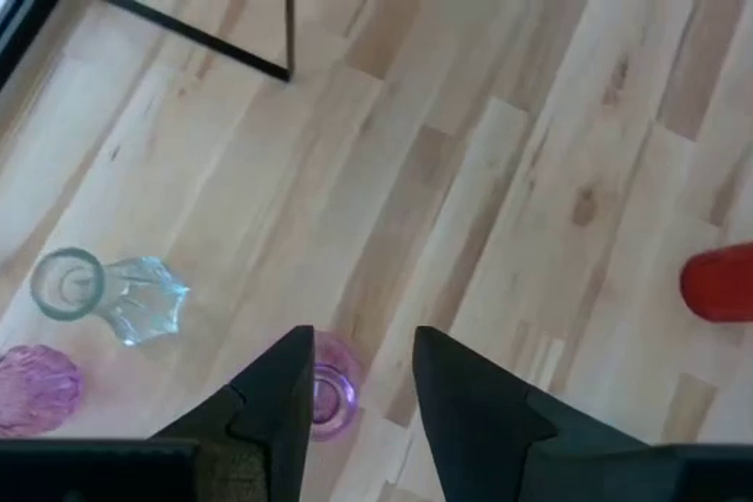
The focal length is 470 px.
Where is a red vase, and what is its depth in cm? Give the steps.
Location: (734, 277)
Opposite edges: (735, 246), (735, 320)
Size in pixels = 320 - 246 = 74 px
Real size ≈ 5.5 cm
Depth = focal length × real size / size in pixels = 470 × 5.5 / 74 = 34.9 cm
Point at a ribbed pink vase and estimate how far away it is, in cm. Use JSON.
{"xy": [19, 399], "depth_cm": 28.0}
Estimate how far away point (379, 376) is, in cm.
35.8
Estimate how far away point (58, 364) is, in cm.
31.1
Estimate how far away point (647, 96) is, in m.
0.406
